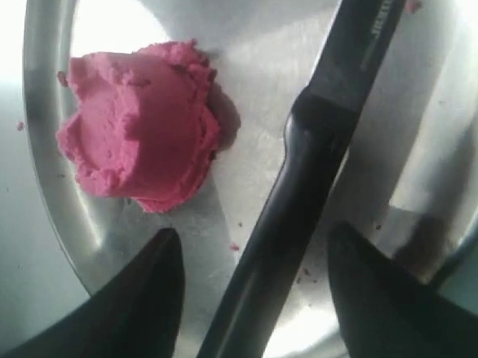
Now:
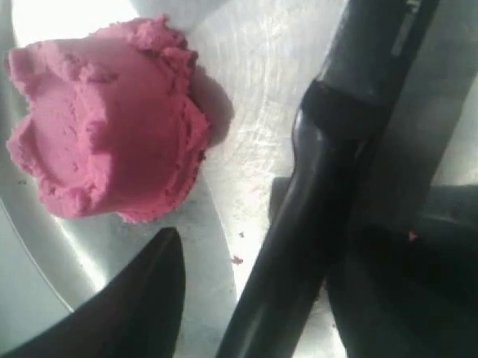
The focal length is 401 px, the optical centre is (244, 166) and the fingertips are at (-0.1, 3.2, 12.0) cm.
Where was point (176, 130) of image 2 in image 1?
[194, 131]
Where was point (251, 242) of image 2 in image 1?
[246, 231]
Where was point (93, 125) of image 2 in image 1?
[127, 117]
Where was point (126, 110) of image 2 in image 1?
[155, 109]
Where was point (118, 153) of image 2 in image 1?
[145, 142]
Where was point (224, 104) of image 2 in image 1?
[234, 115]
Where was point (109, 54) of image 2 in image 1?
[146, 65]
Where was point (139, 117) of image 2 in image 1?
[166, 116]
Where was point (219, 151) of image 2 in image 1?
[227, 152]
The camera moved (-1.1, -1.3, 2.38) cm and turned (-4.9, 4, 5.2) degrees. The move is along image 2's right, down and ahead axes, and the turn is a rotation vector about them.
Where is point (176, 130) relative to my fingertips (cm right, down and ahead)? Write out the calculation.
Same point in image 1: (194, 131)
Lens distortion: small
Without the rotation = (194, 131) rotated by (4.9, -4, -5.2) degrees = (160, 102)
Parallax in y = 102 − 130 = -28 px
Pixels from centre = 102 − 166 = -64 px
Depth = (focal length × move down − pixels from centre × move ahead) / parallax = (401 × (-1.3) − (-64) × 2.38) / (-28) = (-521.3 − (-152.32)) / (-28) = -368.98 / (-28) = 13.2 cm
Right of the camera = (x − centre x) × depth / focal length = (176 − 244) × 13.2 / 401 = -2.2 cm
Down from the camera = (y − centre y) × depth / focal length = (130 − 166) × 13.2 / 401 = -1.2 cm
From the fingertips = (right, down, depth) − fingertips = (-2.2, -1.2, 13.2) − (-0.1, 3.2, 12.0) = (-2.1, -4.4, 1.2) cm
Between the fingers? no
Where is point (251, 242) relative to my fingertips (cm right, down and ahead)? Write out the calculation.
Same point in image 1: (246, 231)
Lens distortion: small
Without the rotation = (246, 231) rotated by (4.9, -4, -5.2) degrees = (222, 197)
Parallax in y = 197 − 242 = -45 px
Pixels from centre = 197 − 166 = 31 px
Depth = (focal length × move down − pixels from centre × move ahead) / parallax = (401 × (-1.3) − 31 × 2.38) / (-45) = (-521.3 − 73.78) / (-45) = -595.08 / (-45) = 13.2 cm
Right of the camera = (x − centre x) × depth / focal length = (251 − 244) × 13.2 / 401 = 0.2 cm
Down from the camera = (y − centre y) × depth / focal length = (242 − 166) × 13.2 / 401 = 2.5 cm
From the fingertips = (right, down, depth) − fingertips = (0.2, 2.5, 13.2) − (-0.1, 3.2, 12.0) = (0.3, -0.7, 1.2) cm
Between the fingers? maybe
